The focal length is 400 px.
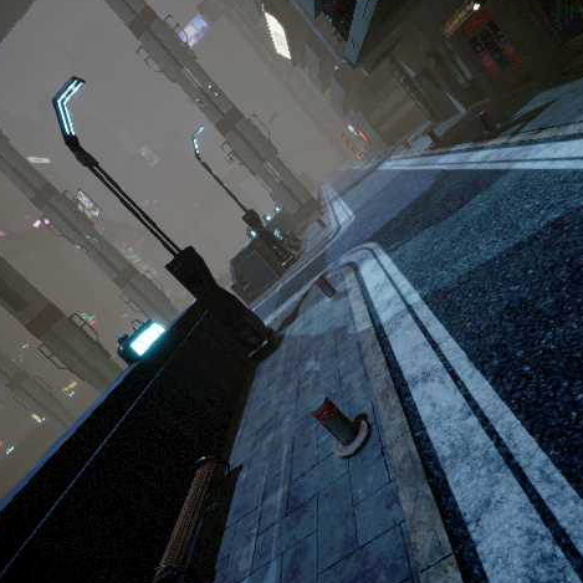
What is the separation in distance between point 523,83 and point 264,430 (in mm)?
12268

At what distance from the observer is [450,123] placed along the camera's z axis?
653 inches

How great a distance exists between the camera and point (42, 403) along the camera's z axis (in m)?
38.8

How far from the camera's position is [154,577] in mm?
4272

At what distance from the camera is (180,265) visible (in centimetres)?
869

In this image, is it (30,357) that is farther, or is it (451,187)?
(30,357)

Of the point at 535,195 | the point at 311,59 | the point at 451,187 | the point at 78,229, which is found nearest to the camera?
the point at 535,195

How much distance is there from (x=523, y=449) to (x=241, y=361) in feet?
23.8

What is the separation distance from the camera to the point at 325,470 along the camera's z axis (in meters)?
4.27

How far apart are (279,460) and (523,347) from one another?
3.22 meters

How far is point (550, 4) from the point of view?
8.81 meters

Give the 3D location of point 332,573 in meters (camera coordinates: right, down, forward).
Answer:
(0.33, 2.21, 3.17)

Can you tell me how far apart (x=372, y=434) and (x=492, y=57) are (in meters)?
12.7

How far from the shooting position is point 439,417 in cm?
364

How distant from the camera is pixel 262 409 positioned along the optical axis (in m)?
6.91

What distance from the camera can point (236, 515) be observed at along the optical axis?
4.88 metres

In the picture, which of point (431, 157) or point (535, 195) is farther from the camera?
point (431, 157)

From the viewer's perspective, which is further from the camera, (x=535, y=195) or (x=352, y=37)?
(x=352, y=37)

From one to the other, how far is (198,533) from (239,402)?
10.0ft

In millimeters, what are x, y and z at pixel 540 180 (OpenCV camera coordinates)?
(3823, -1699, 5935)

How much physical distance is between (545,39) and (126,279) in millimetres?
32712

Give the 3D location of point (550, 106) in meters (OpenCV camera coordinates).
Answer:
(5.62, -4.02, 8.33)

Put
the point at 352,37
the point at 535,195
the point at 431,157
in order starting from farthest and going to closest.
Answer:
the point at 431,157, the point at 352,37, the point at 535,195
